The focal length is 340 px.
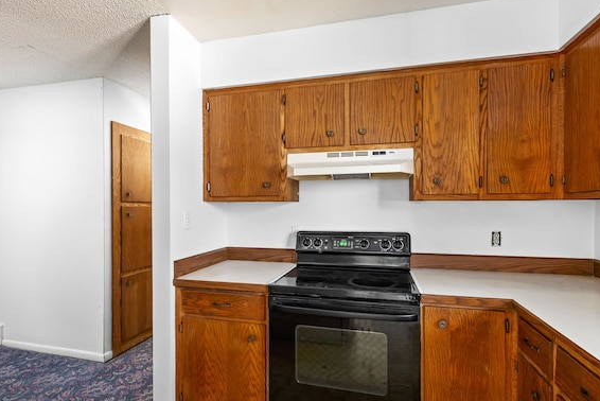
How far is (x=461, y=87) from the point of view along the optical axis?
202 cm

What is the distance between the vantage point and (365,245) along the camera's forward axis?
231 centimetres

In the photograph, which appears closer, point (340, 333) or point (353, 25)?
point (340, 333)

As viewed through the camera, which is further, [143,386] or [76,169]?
[76,169]

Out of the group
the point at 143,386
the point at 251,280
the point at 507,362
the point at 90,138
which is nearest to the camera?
the point at 507,362

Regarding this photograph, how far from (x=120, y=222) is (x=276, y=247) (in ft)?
5.06

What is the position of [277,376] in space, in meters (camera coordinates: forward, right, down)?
(1.88, -0.13, 0.97)

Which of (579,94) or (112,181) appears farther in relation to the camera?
(112,181)

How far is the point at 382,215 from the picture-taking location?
7.81ft

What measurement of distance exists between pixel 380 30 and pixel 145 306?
125 inches

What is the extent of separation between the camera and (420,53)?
207cm

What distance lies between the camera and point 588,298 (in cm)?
157

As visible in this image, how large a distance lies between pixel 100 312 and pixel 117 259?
0.46 metres

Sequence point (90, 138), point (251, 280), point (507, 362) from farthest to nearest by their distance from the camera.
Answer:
point (90, 138) → point (251, 280) → point (507, 362)

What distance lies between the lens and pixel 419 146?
2.07 metres

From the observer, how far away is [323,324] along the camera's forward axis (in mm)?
1811

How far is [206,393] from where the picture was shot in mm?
2013

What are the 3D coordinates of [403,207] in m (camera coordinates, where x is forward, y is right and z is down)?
(2.35, 0.71, 0.05)

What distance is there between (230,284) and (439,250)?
1381 millimetres

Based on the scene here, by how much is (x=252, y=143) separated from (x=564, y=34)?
188cm

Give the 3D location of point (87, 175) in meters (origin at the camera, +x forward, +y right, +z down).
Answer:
(2.99, -1.87, -0.22)

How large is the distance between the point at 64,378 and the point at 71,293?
70cm

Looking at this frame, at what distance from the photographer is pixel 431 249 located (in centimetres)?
230
